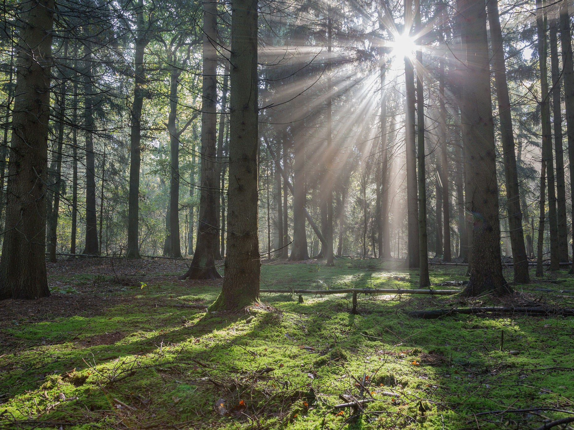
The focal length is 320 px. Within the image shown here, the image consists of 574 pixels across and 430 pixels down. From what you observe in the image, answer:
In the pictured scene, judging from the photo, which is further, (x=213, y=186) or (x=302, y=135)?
(x=302, y=135)

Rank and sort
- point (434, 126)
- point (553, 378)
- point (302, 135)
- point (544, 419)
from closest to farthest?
point (544, 419) → point (553, 378) → point (434, 126) → point (302, 135)

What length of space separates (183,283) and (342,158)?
13.9 meters

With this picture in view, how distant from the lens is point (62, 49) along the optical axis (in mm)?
16574

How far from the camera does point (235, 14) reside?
5068mm

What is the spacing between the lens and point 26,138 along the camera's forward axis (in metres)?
5.89

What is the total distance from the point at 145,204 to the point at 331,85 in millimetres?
18376

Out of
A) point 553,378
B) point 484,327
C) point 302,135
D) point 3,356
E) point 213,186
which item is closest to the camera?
point 553,378

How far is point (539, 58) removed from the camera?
9710 mm

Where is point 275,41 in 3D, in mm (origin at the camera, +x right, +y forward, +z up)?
(-673, 19667, 10790)

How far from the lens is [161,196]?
41.5 meters

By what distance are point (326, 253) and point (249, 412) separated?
1848 cm

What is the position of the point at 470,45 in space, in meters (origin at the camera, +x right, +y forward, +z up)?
(3.99, 6.77, 3.69)

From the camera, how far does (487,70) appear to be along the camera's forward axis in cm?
654

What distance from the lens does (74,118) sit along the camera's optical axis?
577 inches

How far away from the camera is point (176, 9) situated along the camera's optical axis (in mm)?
11770

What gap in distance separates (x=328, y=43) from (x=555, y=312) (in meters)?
16.4

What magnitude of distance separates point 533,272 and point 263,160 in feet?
49.3

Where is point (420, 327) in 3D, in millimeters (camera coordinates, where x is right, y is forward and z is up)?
(1982, 4628, -1666)

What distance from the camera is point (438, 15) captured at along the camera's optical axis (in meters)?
12.8

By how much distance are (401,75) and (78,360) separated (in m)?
10.6

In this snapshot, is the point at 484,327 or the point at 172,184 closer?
the point at 484,327

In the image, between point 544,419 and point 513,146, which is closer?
point 544,419
